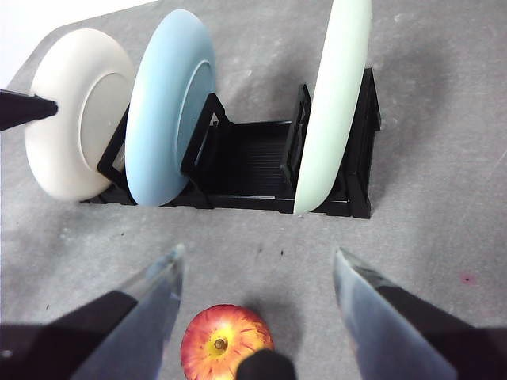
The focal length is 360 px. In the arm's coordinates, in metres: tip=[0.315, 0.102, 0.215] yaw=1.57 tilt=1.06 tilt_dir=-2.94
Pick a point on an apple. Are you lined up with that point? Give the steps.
Apple: pixel (224, 334)
Where the gripper would land if lowered vertically: (343, 367)
Gap right in the image ≈ -0.079 m
Gap up in the image ≈ 0.017 m
Image right, in the arm's axes = (cos(yaw), sin(yaw)) = (cos(1.57), sin(1.57)) = (0.001, 1.000)
Image up, in the arm's axes = (-sin(yaw), cos(yaw)) = (-1.000, 0.001)
Move = gap right × image right + gap up × image up = -0.079 × (0.001, 1.000) + 0.017 × (-1.000, 0.001) = (-0.017, -0.079) m
Target = tip + move = (0.315, 0.102) + (-0.017, -0.079) = (0.298, 0.023) m
Length of the move = √((-0.017)² + (-0.079)²) = 0.081 m
Lined up (within 0.02 m)? 0.081 ≥ 0.02, so no
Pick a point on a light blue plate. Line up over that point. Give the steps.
Light blue plate: pixel (175, 81)
Where the gripper would land if lowered vertically: (343, 367)
Gap right in the image ≈ -0.084 m
Gap up in the image ≈ 0.187 m
Image right, in the arm's axes = (cos(yaw), sin(yaw)) = (cos(1.57), sin(1.57)) = (0.001, 1.000)
Image up, in the arm's axes = (-sin(yaw), cos(yaw)) = (-1.000, 0.001)
Move = gap right × image right + gap up × image up = -0.084 × (0.001, 1.000) + 0.187 × (-1.000, 0.001) = (-0.187, -0.084) m
Target = tip + move = (0.315, 0.102) + (-0.187, -0.084) = (0.128, 0.018) m
Length of the move = √((-0.187)² + (-0.084)²) = 0.205 m
Lined up before moving (within 0.02 m)? 0.205 ≥ 0.02, so no
